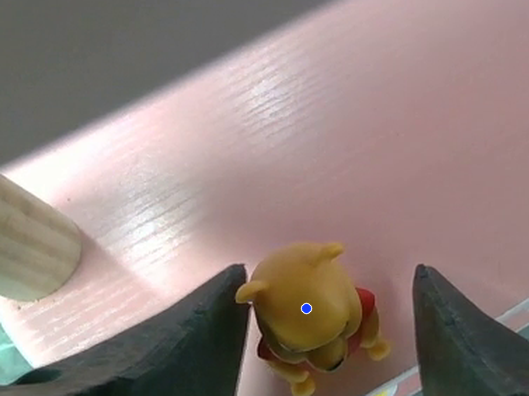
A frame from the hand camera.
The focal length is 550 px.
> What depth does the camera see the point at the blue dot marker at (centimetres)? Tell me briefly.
Maybe 11.5 cm.
